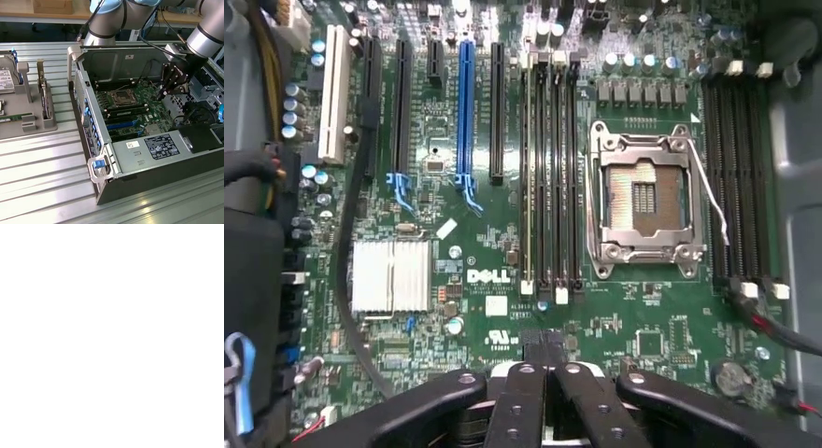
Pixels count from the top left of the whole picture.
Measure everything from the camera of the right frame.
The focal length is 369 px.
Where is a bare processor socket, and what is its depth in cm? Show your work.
Pixel: (642, 202)
Endpoints: (644, 135), (645, 263)
Apparent size = √((645 − 644)² + (263 − 135)²) = 128 px
Physical size ≈ 8.4 cm
Distance = focal length × physical size / apparent size = 369 × 8.4 / 128 = 24.2 cm
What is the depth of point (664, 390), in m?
0.095
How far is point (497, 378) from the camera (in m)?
0.109
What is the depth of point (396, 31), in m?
0.245
